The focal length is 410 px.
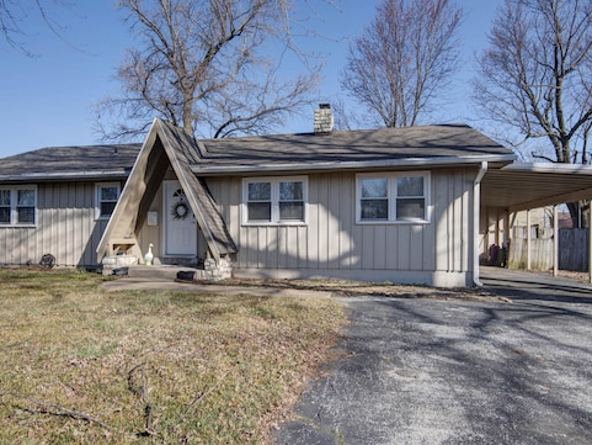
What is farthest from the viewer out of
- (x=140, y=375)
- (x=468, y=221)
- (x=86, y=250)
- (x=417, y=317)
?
(x=86, y=250)

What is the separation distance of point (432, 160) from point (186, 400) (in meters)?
7.36

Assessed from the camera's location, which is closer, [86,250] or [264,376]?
[264,376]

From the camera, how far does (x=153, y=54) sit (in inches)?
852

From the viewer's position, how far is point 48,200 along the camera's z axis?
11.4 m

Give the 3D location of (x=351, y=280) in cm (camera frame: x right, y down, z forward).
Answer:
(129, 135, 950)

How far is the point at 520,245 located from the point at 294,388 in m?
15.1

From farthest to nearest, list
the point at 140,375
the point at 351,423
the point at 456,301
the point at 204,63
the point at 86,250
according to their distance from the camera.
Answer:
the point at 204,63
the point at 86,250
the point at 456,301
the point at 140,375
the point at 351,423

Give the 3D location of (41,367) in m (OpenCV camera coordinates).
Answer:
(-2.13, 1.21, 3.32)

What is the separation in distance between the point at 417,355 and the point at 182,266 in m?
6.99

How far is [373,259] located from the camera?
9.46 m

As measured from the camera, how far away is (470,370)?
3.75 m

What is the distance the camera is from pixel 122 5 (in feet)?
64.1

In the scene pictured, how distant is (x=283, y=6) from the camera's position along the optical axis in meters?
4.43

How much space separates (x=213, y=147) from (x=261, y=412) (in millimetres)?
10541

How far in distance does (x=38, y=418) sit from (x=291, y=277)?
24.5ft

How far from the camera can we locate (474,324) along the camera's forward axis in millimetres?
5474

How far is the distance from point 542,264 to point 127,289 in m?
14.2

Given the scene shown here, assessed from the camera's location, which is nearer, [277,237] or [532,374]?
[532,374]

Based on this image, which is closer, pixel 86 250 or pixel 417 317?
pixel 417 317

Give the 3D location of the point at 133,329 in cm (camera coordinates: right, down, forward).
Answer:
(-187, 123, 462)

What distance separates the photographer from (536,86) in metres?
20.5

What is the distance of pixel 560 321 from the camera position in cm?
585
